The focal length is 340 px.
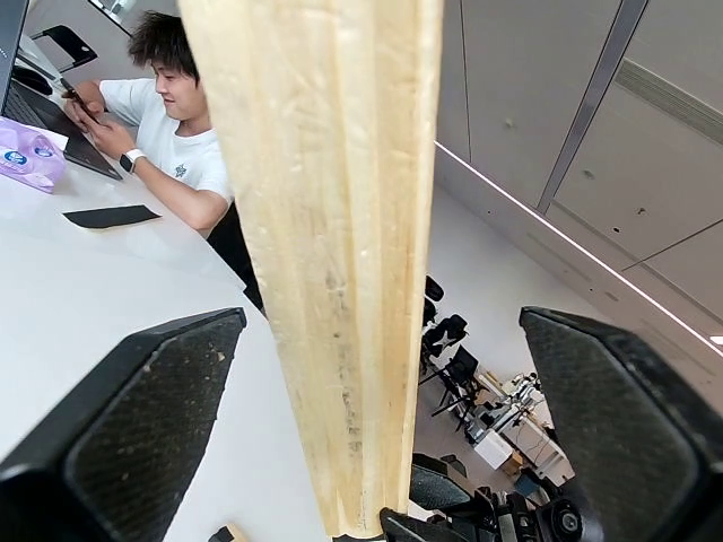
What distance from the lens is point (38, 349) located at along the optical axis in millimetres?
330

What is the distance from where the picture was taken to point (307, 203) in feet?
0.24

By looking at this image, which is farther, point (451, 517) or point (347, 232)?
point (451, 517)

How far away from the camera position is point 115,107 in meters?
1.02

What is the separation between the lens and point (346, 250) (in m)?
0.08

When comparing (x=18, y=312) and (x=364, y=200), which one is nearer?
(x=364, y=200)

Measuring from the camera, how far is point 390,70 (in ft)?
0.21

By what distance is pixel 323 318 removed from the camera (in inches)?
3.59

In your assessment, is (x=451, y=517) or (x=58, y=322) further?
(x=58, y=322)

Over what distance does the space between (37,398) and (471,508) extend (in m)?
0.36

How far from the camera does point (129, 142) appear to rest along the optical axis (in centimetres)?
86.2

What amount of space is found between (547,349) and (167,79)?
3.489 feet

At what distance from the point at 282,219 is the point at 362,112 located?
2.8 centimetres

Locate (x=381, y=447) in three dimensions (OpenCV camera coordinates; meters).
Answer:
(0.003, 0.054, 0.120)

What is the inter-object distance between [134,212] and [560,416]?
859 mm

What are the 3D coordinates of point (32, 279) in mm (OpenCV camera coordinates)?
(-389, -16, 388)

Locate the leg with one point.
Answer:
(340, 260)

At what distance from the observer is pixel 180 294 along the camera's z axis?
59.3cm
